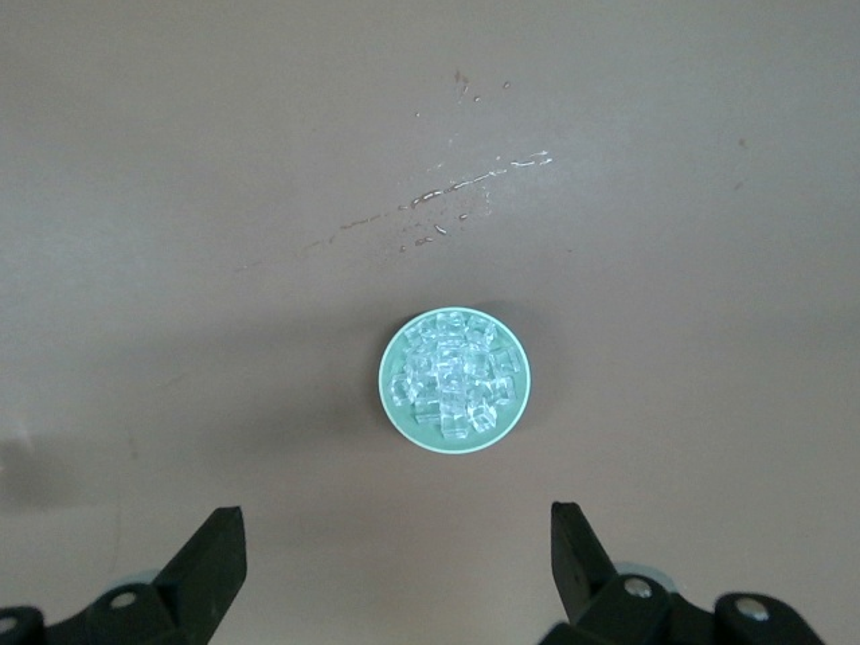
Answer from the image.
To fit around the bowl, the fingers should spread 0.13 metres.
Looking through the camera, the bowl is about 0.47 metres away.
